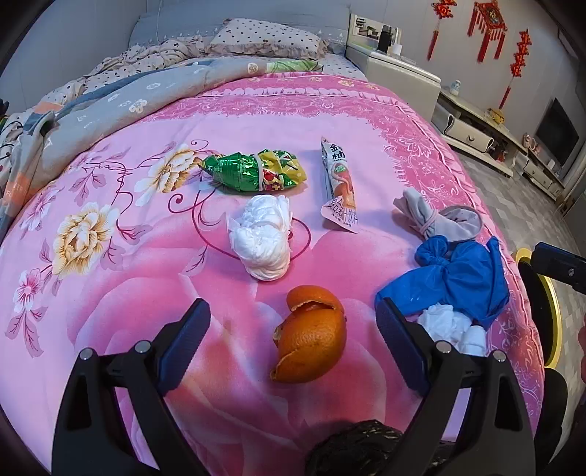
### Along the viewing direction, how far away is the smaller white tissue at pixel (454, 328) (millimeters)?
114 mm

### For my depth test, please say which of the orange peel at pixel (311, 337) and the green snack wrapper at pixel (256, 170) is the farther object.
The green snack wrapper

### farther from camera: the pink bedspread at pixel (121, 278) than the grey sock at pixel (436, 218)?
Nope

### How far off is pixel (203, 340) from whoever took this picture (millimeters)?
128 mm

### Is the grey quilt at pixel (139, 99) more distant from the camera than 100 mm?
Yep

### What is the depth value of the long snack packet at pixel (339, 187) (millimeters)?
214 mm

